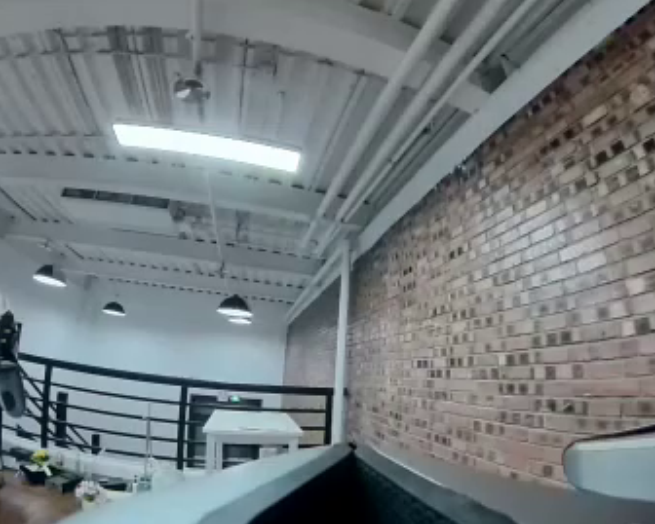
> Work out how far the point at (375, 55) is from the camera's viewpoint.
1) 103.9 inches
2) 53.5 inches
2
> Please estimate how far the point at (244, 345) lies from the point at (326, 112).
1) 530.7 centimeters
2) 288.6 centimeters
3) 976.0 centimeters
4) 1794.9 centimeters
1
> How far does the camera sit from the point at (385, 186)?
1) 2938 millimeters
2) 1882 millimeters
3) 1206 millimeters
1
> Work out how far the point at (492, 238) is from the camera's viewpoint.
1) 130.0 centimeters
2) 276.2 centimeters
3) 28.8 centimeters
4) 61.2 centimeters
1
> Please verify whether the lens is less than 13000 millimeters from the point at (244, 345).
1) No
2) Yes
2
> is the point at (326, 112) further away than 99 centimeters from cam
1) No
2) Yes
2
